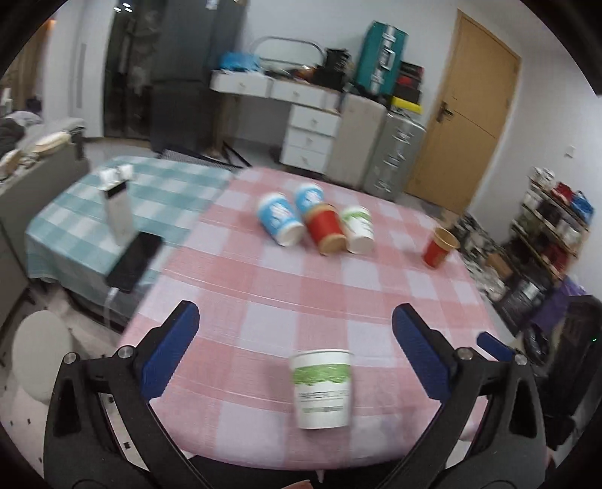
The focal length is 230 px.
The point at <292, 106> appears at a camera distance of 156.8 centimeters.
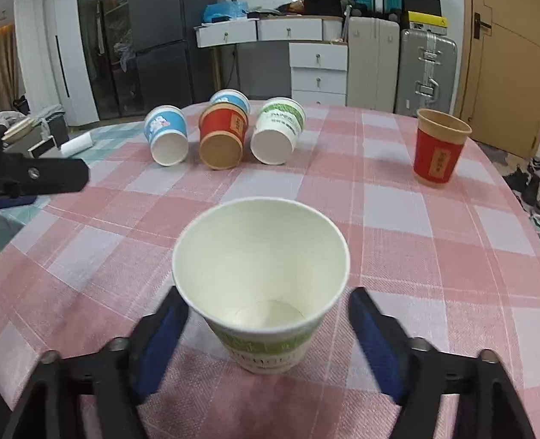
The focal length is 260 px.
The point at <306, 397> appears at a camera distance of 12.9 centimeters.
